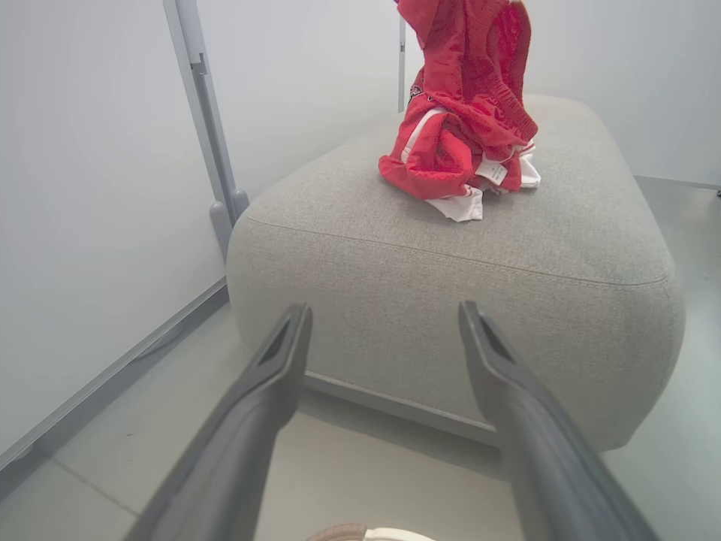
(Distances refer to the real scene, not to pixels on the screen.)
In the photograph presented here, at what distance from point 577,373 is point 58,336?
2.331ft

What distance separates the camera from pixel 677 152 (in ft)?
4.429

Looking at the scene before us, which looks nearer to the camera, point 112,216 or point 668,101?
point 112,216

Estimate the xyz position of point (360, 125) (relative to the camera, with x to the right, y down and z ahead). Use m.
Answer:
(0.003, -0.540, 1.390)

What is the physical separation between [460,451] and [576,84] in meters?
1.454

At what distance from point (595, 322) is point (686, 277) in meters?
0.879

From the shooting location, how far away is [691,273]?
926mm

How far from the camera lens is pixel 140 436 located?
62.2cm

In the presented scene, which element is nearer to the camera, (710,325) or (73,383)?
(73,383)

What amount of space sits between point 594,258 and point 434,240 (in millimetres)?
165

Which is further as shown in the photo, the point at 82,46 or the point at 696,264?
the point at 696,264

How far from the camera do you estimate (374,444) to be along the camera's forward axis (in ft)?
1.900

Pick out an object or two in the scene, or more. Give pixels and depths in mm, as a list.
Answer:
- seat (451, 248): 393 mm
- clothing (459, 135): 395 mm

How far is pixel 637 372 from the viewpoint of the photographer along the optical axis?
1.124ft

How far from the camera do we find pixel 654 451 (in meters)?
0.524

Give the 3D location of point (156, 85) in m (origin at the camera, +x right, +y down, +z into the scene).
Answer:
(-0.343, -0.312, 0.647)

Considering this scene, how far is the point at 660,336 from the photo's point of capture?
13.09 inches

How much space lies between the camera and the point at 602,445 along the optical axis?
15.79 inches
